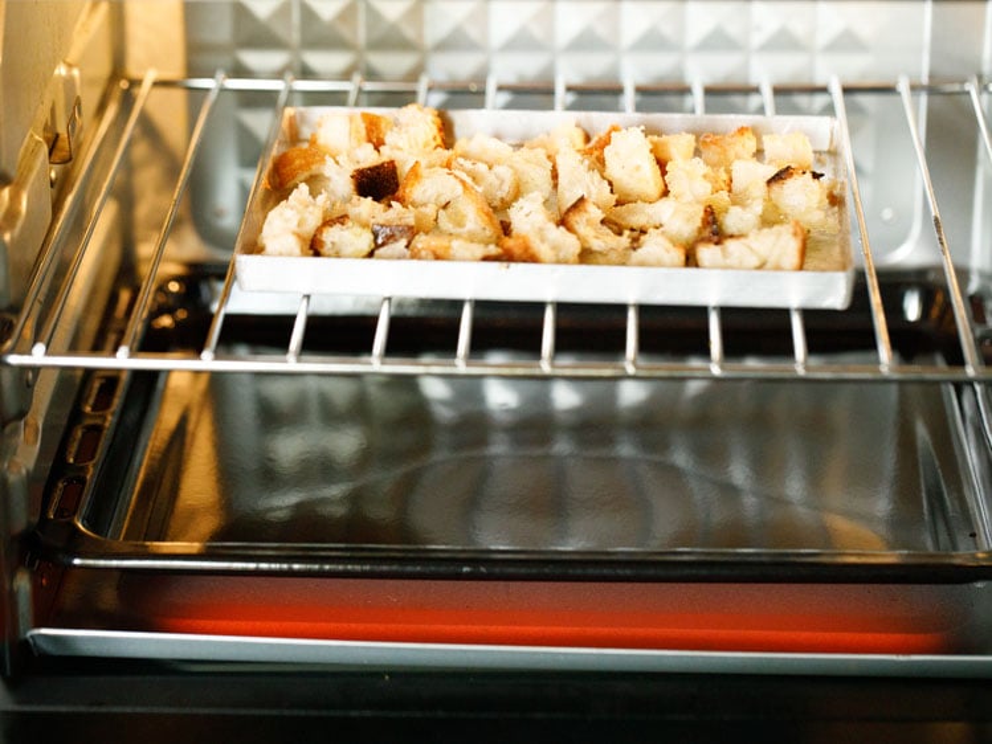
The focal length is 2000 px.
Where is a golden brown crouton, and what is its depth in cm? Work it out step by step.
Pixel: (543, 232)
Endpoints: (515, 201), (572, 262)
Size in pixels = sqrt((572 - 515)^2 + (262 - 201)^2) = 83 px
Actual size ≈ 3.1 cm
Depth = focal length * actual size / size in pixels = 2000 * 3.1 / 83 = 74.7 cm
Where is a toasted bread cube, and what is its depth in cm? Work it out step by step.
Pixel: (756, 249)
Endpoints: (695, 257), (804, 244)
Size in pixels = sqrt((804 - 695)^2 + (257 - 244)^2) = 110 px
Actual size ≈ 3.9 cm
Depth = focal length * actual size / size in pixels = 2000 * 3.9 / 110 = 70.9 cm
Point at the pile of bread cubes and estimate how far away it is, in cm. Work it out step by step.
Pixel: (548, 196)
Endpoints: (266, 184), (839, 200)
Size in pixels = sqrt((839 - 266)^2 + (200 - 184)^2) = 573 px
Actual size ≈ 22.0 cm
Depth = focal length * actual size / size in pixels = 2000 * 22.0 / 573 = 76.8 cm
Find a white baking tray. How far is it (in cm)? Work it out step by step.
Pixel: (558, 277)
Endpoints: (240, 240), (849, 229)
Size in pixels = sqrt((849 - 240)^2 + (240 - 229)^2) = 609 px
Actual size ≈ 22.1 cm
Depth = focal length * actual size / size in pixels = 2000 * 22.1 / 609 = 72.6 cm
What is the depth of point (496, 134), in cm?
82.1
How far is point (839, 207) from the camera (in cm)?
76.7
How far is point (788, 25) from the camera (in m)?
0.897
